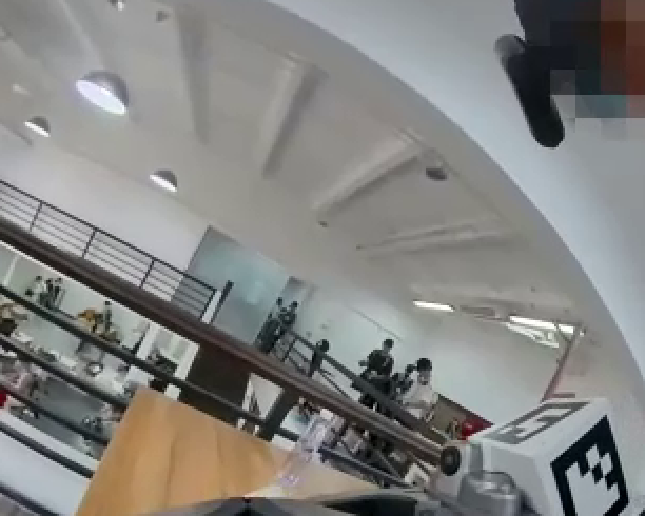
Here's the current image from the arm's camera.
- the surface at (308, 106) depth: 409.6 cm.
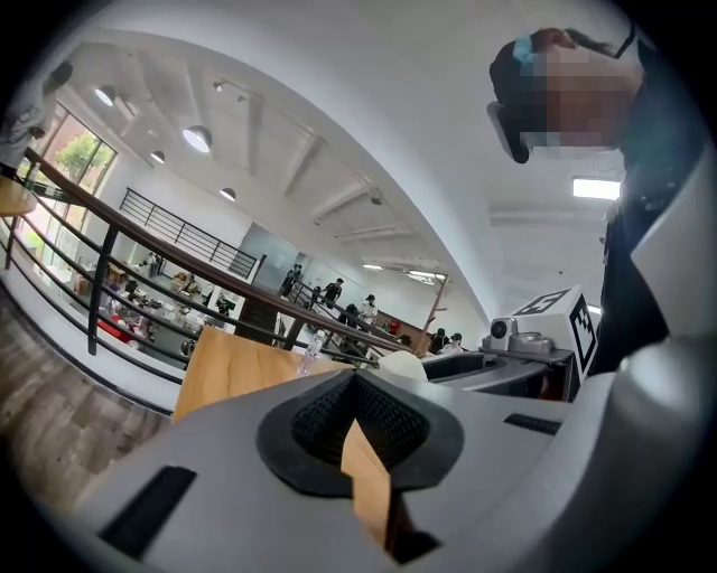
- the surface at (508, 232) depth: 228.8 cm.
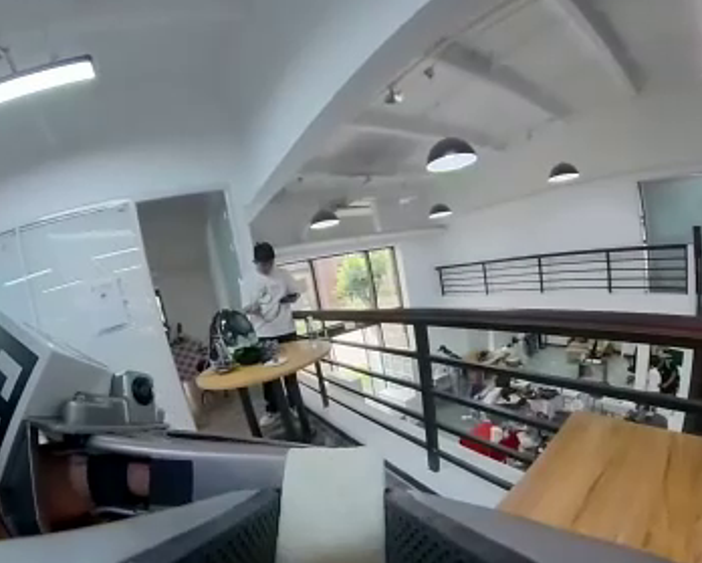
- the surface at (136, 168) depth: 254.1 cm.
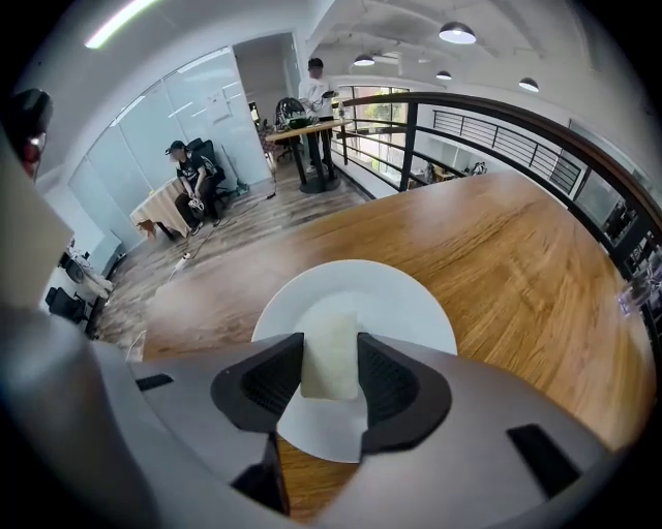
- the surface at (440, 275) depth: 13.5 cm.
